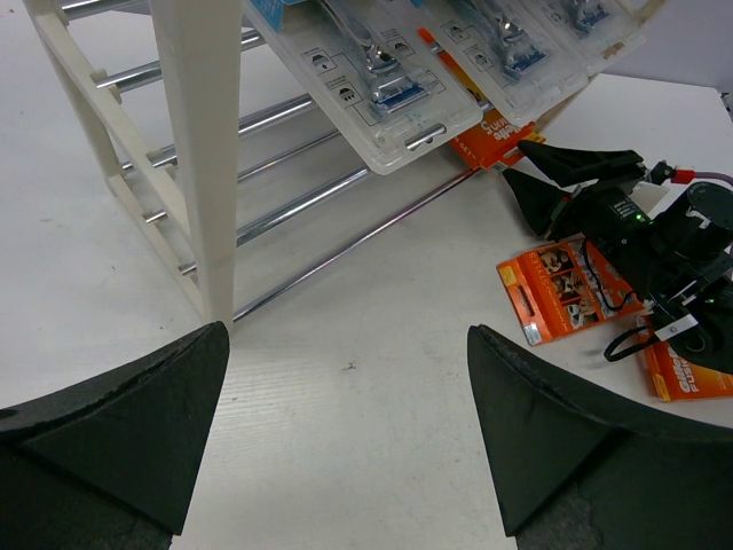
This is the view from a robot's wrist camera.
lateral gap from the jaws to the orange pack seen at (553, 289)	right by 206 mm
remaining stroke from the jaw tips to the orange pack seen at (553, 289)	221 mm
